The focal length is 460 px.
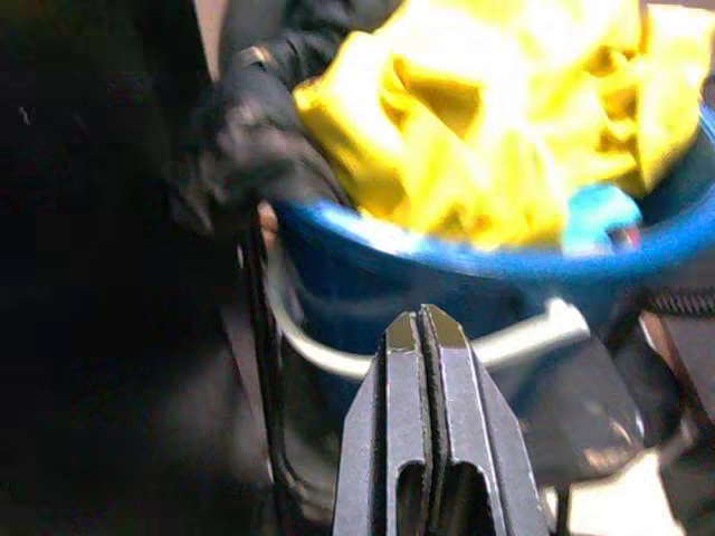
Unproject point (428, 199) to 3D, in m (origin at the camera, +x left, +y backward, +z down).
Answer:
(-0.037, -0.255, -0.038)

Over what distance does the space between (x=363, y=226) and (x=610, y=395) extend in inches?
15.40

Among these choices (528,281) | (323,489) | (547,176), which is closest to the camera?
(528,281)

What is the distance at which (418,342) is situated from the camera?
9.1 cm

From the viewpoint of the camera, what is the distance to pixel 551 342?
234 millimetres

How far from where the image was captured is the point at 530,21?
32.1 cm

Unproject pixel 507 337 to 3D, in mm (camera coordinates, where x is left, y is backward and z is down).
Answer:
(-78, -242, 38)

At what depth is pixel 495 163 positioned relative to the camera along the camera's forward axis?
0.859 ft

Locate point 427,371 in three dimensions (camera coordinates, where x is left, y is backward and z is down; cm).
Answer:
(-1.2, -8.6, 2.0)

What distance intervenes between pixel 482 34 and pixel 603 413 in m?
0.381

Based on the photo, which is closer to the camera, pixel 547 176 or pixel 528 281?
pixel 528 281

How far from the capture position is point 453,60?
25.4 centimetres

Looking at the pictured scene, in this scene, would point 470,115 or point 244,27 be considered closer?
point 470,115

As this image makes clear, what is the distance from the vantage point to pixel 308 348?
0.306 metres

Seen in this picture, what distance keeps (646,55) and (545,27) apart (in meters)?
0.071

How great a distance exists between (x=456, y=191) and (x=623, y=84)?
162 millimetres

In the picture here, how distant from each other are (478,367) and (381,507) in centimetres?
3.1

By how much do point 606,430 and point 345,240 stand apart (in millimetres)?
376

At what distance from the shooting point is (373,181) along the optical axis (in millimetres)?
253

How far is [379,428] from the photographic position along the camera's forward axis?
74 millimetres

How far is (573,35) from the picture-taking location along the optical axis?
12.33 inches

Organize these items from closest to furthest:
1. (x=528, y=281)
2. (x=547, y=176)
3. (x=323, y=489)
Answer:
(x=528, y=281) → (x=547, y=176) → (x=323, y=489)

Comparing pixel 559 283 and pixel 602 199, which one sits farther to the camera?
pixel 602 199
